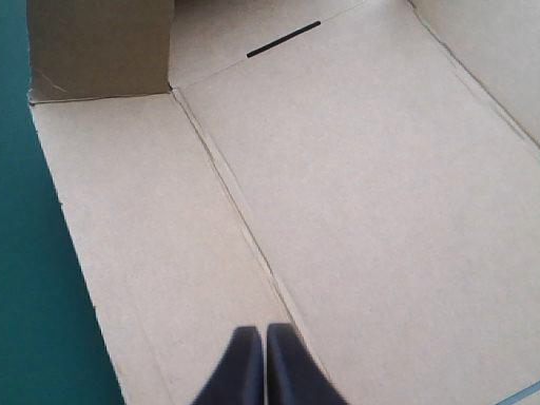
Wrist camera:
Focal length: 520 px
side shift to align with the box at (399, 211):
0.084 m to the right.
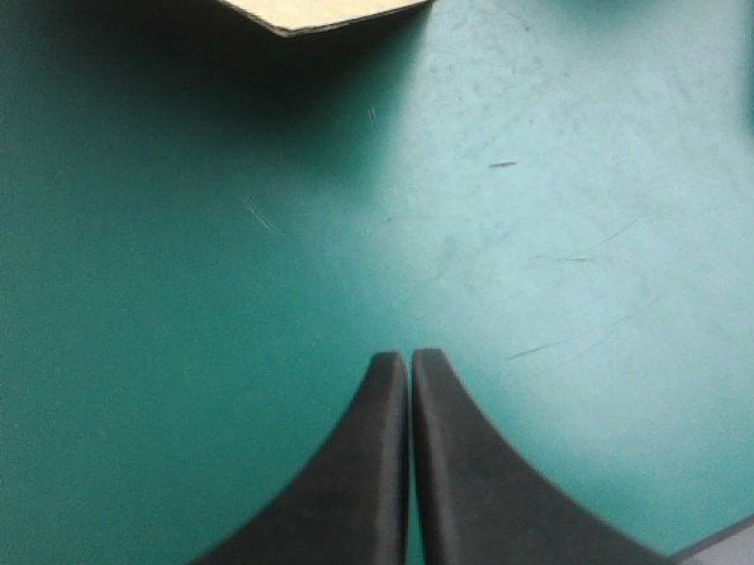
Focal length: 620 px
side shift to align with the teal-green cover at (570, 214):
0.054 m to the right.
